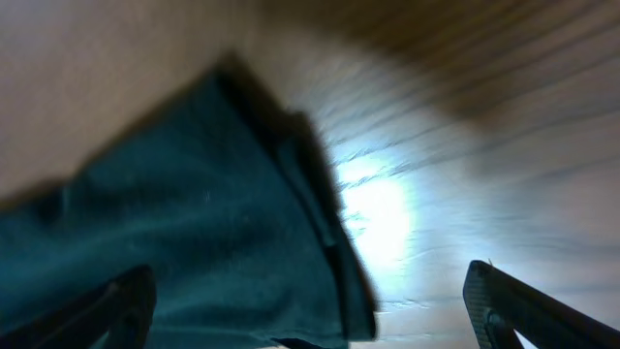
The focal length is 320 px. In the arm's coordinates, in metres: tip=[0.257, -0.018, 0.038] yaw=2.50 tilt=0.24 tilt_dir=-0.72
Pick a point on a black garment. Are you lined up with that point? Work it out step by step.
Black garment: at (195, 204)
Spot straight below the gripper: (334, 208)
Gap right in the picture ≈ -0.070 m
Gap up in the picture ≈ -0.008 m
Picture right, in the arm's axes = (cos(yaw), sin(yaw)) = (cos(2.50), sin(2.50)) = (-0.801, 0.598)
Picture up, in the arm's axes = (-sin(yaw), cos(yaw)) = (-0.598, -0.801)
Move = gap right · picture right + gap up · picture up = -0.070 · (-0.801, 0.598) + (-0.008) · (-0.598, -0.801) = (0.061, -0.035) m
Target = tip + move = (0.257, -0.018) + (0.061, -0.035) = (0.318, -0.053) m
Distance to move = √(0.061² + (-0.035)²) = 0.070 m
Lined up (within 0.02 m)? 0.070 ≥ 0.02, so no
